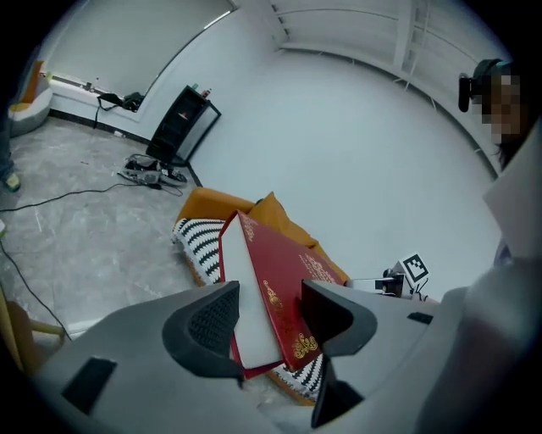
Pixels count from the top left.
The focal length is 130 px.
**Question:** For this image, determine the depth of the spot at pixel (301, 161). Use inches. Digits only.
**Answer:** 42.4

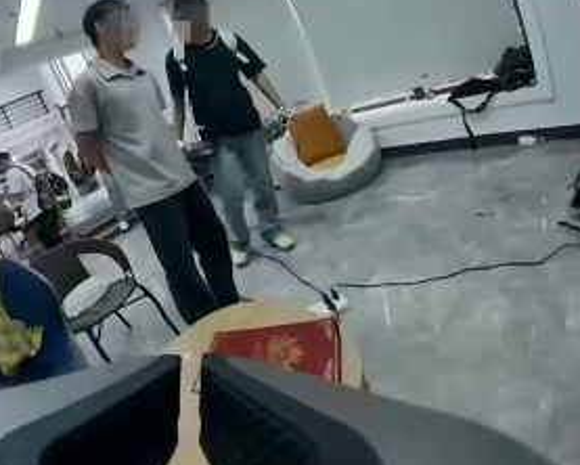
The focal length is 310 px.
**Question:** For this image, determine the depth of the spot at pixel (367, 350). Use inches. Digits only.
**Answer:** 46.2

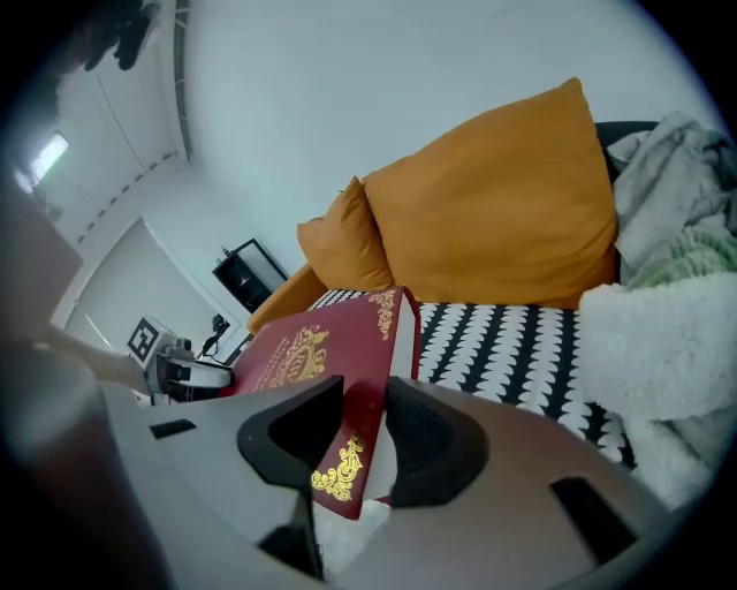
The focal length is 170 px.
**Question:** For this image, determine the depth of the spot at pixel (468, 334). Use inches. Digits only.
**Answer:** 12.4

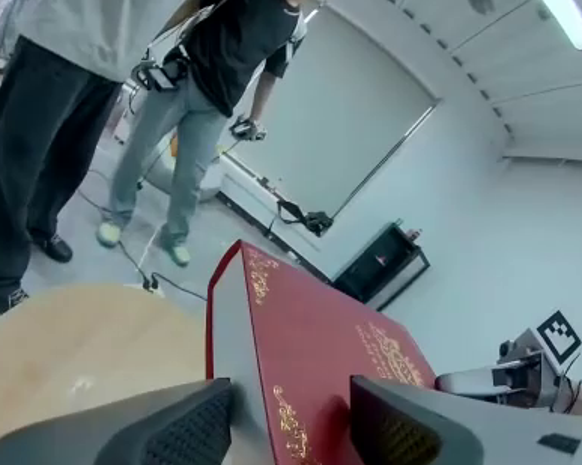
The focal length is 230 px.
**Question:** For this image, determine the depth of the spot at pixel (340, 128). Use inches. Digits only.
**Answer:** 97.4

